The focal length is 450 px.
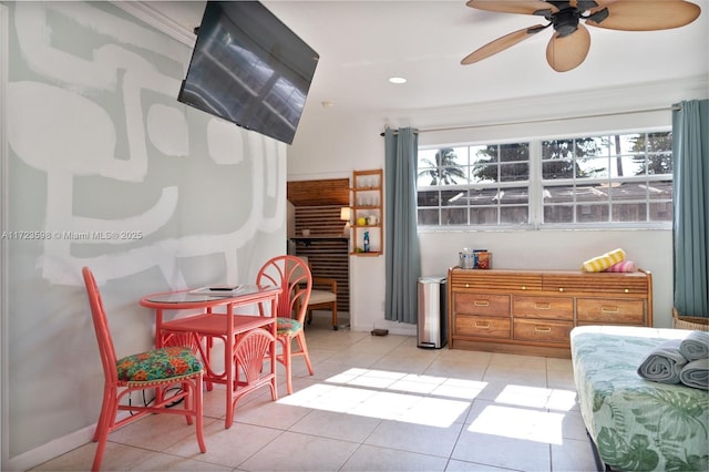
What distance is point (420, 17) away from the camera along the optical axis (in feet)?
9.64

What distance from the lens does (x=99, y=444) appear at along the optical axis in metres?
2.14

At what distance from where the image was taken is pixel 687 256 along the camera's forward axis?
13.1 feet

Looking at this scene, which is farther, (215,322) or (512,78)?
(512,78)

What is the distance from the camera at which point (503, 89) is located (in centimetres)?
438

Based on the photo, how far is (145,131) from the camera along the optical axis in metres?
2.85

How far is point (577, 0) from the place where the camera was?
2193 mm

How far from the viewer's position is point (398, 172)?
16.6ft

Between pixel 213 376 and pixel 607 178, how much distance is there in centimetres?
409

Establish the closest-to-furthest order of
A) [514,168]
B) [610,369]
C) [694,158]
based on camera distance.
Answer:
1. [610,369]
2. [694,158]
3. [514,168]

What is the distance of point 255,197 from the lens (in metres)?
3.93

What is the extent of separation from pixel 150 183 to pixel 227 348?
1.17m

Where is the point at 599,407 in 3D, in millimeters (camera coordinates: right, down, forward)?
(972, 678, 1801)

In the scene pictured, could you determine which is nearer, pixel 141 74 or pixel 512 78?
pixel 141 74

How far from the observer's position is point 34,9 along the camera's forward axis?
225cm

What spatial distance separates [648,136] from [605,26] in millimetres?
2565

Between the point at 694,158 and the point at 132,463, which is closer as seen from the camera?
the point at 132,463

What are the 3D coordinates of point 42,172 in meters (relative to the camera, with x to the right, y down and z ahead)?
(-1.55, -0.32, 2.25)

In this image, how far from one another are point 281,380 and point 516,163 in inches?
129

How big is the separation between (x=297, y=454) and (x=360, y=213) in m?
3.46

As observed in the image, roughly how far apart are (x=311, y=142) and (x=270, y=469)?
4.14 meters

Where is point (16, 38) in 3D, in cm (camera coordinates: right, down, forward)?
(-161, -94, 216)

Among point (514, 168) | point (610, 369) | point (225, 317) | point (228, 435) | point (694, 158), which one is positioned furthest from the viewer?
point (514, 168)
